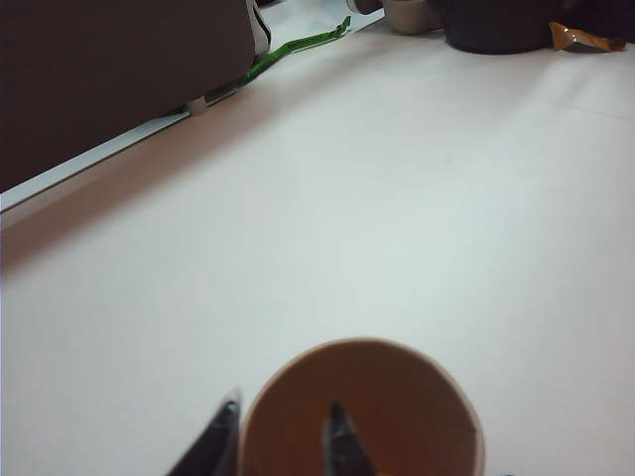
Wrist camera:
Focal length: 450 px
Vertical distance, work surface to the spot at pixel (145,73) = 0.070 m
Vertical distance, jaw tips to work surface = 0.139 m
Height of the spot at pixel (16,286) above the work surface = 0.000 m
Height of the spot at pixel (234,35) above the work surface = 0.069 m
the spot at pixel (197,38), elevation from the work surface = 0.082 m
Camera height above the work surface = 0.228 m
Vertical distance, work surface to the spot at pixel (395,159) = 0.000 m
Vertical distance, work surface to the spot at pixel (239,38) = 0.064 m
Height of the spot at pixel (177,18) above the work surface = 0.108 m
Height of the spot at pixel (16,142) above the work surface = 0.059 m
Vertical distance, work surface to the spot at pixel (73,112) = 0.062 m
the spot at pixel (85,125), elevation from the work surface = 0.046 m
